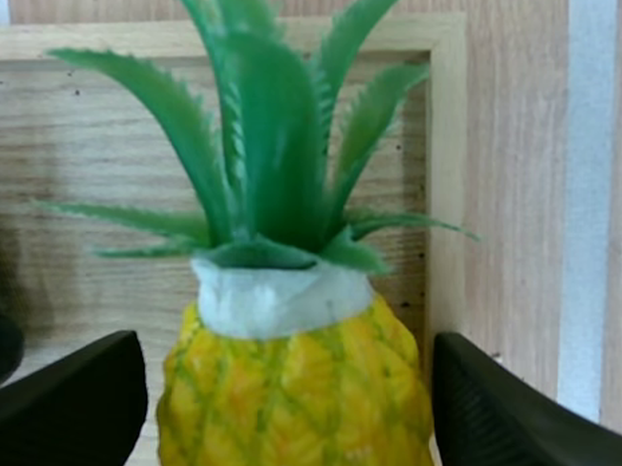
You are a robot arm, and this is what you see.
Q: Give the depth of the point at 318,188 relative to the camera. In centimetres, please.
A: roughly 8.6cm
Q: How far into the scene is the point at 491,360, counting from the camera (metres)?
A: roughly 0.097m
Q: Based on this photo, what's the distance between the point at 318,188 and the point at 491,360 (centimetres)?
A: roughly 4.7cm
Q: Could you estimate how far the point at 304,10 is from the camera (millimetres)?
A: roughly 134mm
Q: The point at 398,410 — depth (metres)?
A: roughly 0.093m
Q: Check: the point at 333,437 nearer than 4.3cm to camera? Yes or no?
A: no
